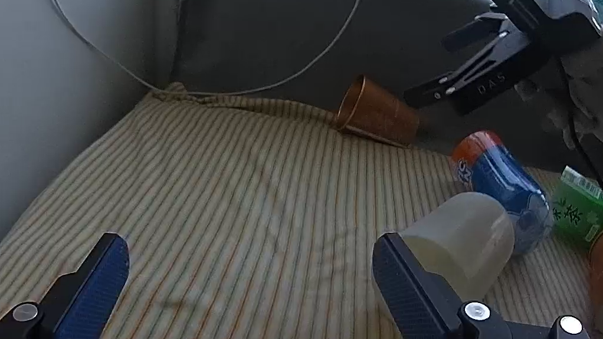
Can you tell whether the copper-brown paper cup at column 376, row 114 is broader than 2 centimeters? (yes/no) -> yes
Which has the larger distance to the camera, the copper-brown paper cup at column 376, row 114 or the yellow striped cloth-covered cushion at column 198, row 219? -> Probably the copper-brown paper cup.
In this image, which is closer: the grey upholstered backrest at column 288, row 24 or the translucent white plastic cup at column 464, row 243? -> the translucent white plastic cup
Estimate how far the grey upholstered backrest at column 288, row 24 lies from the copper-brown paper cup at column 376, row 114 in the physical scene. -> It comes to 6.1 inches.
